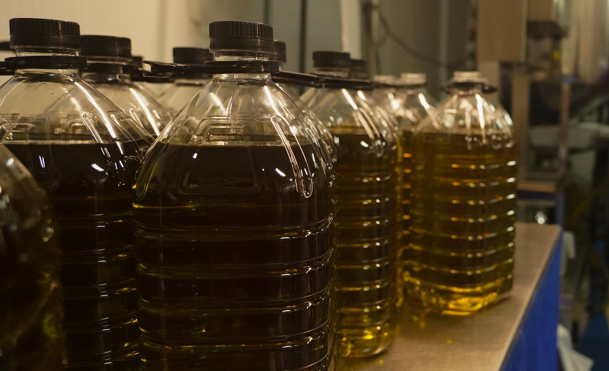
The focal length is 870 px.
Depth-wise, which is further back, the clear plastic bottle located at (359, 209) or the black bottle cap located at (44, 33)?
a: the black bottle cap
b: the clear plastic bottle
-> b
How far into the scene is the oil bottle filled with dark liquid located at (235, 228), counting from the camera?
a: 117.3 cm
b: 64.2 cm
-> b
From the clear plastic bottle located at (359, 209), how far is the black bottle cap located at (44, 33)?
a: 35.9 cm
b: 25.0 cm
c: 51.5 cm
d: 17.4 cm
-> a
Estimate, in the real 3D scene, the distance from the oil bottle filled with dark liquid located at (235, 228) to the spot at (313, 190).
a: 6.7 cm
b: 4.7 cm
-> a
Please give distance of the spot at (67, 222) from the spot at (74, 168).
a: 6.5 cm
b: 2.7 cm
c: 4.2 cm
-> c
